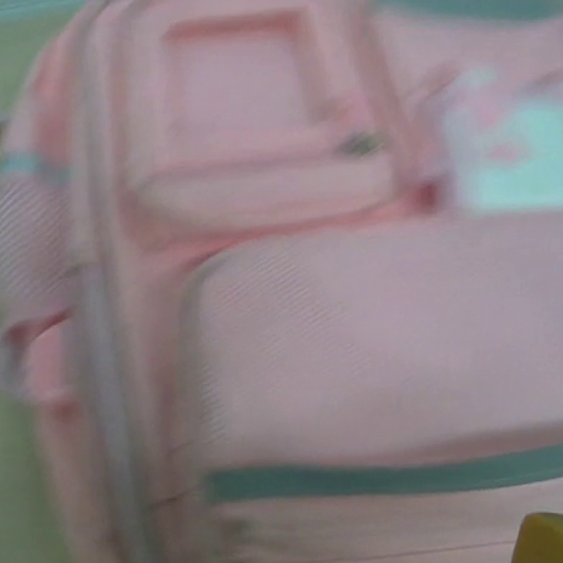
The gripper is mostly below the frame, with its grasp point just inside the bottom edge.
Q: Checking alignment with the bag at [388, 345]: does the arm go left or right?
A: Right, that's it.
Q: Forward distance along the gripper's axis, fingertips to the bag at [388, 345] (inches)?
A: Looks like 3.6 inches.
